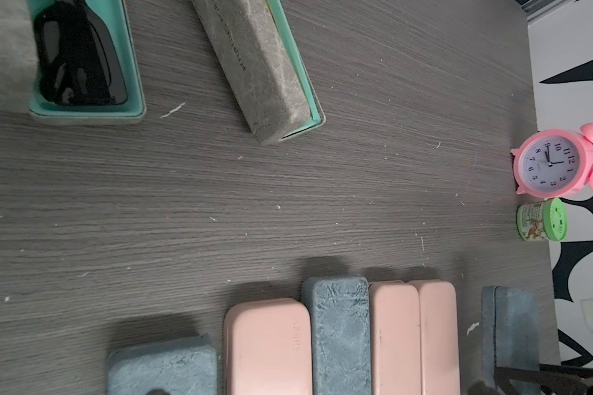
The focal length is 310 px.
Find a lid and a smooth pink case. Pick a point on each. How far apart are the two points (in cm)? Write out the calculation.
Lid: pixel (555, 208), depth ≈ 51.9 cm
Smooth pink case: pixel (265, 327), depth ≈ 24.0 cm
Offset across the image ≈ 44.9 cm
Depth offset = 51.9 - 24.0 = 27.9 cm
Straight-line distance = √(offset across the image² + depth offset²) = √(44.9² + 27.9²) = 52.9 cm
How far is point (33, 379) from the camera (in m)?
0.191
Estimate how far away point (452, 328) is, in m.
0.375
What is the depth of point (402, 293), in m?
0.332
